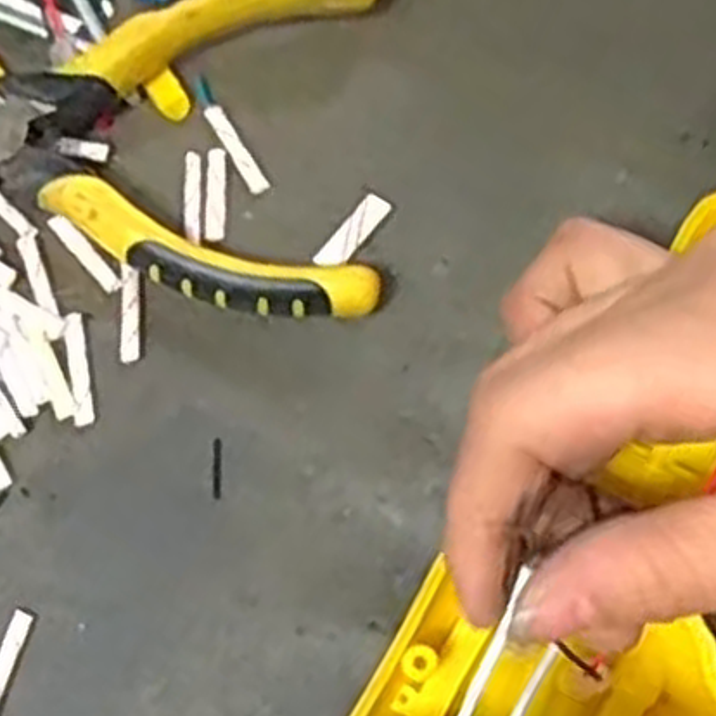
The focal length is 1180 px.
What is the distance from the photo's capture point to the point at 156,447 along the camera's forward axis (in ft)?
0.916

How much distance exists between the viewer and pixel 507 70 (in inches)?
12.79

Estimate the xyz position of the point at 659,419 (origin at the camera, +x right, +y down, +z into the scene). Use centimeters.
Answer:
(4.7, 1.0, 19.0)

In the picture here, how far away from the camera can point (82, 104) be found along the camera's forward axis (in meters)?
0.303

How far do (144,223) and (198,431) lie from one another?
52 mm

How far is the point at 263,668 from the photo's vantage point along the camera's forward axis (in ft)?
0.854

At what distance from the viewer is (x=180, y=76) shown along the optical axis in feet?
1.049

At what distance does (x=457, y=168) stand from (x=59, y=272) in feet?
0.342

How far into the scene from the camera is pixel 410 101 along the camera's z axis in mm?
319

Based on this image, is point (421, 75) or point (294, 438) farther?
point (421, 75)

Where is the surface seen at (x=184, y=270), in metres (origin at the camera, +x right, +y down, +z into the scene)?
(-0.042, -0.021, 0.284)

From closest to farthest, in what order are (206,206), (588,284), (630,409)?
(630,409), (588,284), (206,206)

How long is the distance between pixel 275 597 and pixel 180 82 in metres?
0.141

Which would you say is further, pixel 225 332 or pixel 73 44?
pixel 73 44

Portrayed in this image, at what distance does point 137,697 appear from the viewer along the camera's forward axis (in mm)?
257

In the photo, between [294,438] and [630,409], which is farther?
[294,438]

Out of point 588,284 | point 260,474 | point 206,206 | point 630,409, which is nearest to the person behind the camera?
point 630,409

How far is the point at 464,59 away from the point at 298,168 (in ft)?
0.181

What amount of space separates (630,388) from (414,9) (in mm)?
175

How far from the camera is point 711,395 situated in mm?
188

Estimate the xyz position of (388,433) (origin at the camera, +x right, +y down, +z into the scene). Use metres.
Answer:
(0.007, 0.018, 0.282)

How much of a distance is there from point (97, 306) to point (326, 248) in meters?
0.059

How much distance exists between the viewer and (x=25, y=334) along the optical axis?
0.287 m
